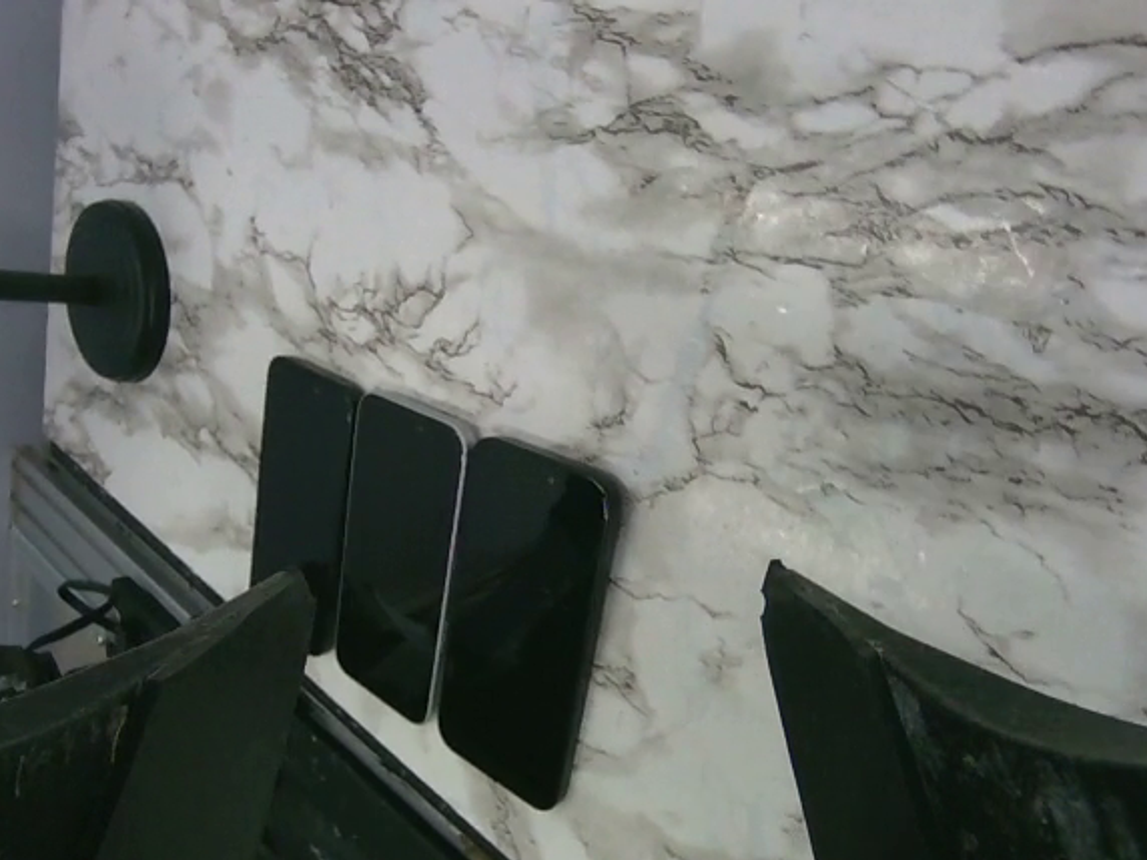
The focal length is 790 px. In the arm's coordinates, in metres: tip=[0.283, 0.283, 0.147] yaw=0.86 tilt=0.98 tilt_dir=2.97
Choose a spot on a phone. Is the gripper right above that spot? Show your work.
Phone: pixel (536, 536)
Spot straight below the gripper: (793, 518)
Error right in the picture ≈ -0.099 m
Error up in the picture ≈ -0.012 m
Picture right, in the arm's axes = (cos(yaw), sin(yaw)) = (cos(0.86), sin(0.86)) = (0.652, 0.758)
Picture up, in the arm's axes = (-sin(yaw), cos(yaw)) = (-0.758, 0.652)
Move = error right * picture right + error up * picture up = -0.099 * (0.652, 0.758) + (-0.012) * (-0.758, 0.652) = (-0.055, -0.083) m
New position = tip + move = (0.283, 0.283) + (-0.055, -0.083) = (0.228, 0.200) m
Distance to move = sqrt((-0.055)^2 + (-0.083)^2) = 0.100 m
Lined up (within 0.02 m)? 0.100 >= 0.02, so no
